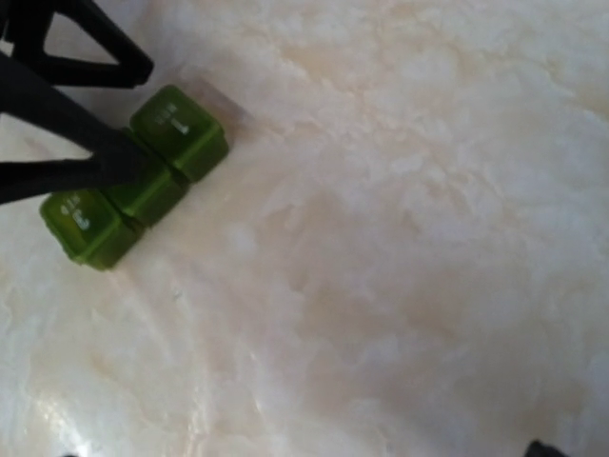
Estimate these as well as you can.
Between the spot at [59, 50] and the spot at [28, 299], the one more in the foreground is the spot at [28, 299].
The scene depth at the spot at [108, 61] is 270 millimetres.
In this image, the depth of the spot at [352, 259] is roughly 200 millimetres.
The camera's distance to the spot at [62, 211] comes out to 205 millimetres.
